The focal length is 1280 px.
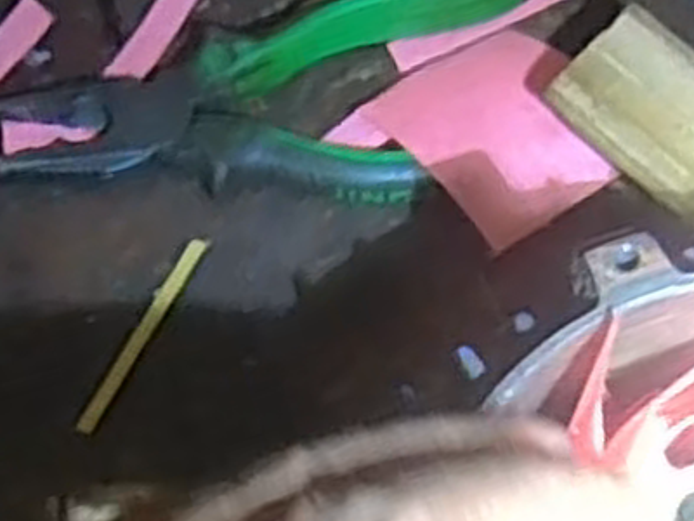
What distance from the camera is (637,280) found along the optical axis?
23.3 centimetres

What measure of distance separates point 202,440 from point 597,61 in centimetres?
16.8

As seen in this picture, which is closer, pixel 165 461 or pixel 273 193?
pixel 165 461

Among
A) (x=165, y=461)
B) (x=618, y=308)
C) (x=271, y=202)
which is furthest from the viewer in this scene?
(x=271, y=202)

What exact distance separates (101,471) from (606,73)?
195 mm

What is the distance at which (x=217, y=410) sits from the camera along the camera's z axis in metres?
0.394

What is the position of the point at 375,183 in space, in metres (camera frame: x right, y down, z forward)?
(0.009, -0.025, 0.410)

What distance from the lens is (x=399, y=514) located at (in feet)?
0.501

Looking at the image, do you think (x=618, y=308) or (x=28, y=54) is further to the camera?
(x=28, y=54)

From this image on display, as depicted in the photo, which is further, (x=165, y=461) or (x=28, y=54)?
(x=28, y=54)

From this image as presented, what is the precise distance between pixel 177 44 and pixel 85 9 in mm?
39

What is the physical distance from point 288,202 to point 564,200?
9.1cm

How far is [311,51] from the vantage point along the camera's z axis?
440 millimetres

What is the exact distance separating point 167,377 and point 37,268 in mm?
58

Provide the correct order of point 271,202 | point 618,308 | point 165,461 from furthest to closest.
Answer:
point 271,202, point 165,461, point 618,308

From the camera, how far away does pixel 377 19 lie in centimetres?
44.5

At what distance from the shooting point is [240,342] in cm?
40.3

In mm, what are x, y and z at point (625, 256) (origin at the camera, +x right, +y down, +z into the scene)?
(52, -1, 234)

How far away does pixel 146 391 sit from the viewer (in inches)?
15.51

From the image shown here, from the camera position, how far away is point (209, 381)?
397 millimetres

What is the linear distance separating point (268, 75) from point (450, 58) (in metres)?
0.065

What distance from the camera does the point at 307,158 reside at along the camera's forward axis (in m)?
0.412

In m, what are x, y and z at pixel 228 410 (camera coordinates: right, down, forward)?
(-0.036, 0.046, 0.394)
